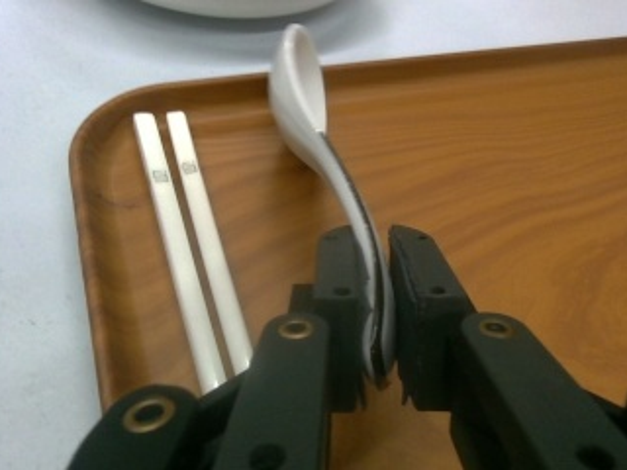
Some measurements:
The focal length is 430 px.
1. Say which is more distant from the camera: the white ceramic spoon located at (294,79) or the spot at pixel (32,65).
the spot at pixel (32,65)
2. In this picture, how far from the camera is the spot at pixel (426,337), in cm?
7.5 centimetres
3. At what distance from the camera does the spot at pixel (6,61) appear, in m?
0.171 metres
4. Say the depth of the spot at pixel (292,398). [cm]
5.6 centimetres
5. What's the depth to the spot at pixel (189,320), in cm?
11.7 centimetres
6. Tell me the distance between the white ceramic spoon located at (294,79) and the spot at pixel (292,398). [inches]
4.1 inches
